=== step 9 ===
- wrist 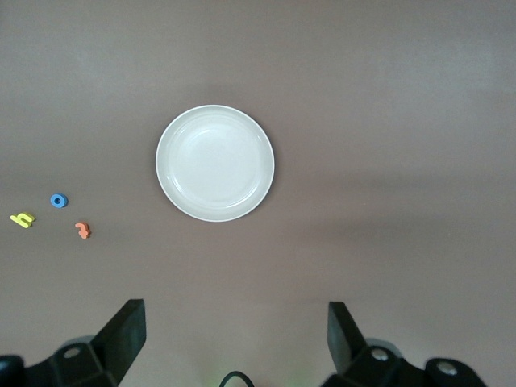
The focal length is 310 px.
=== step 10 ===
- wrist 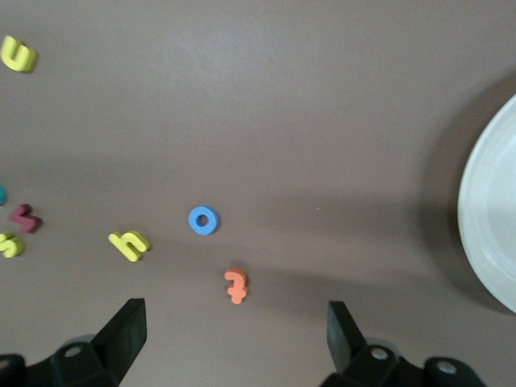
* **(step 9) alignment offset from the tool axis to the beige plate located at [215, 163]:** Left by 2 inches, up by 3 inches.
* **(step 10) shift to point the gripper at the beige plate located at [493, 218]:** Right by 7 inches, up by 1 inch.
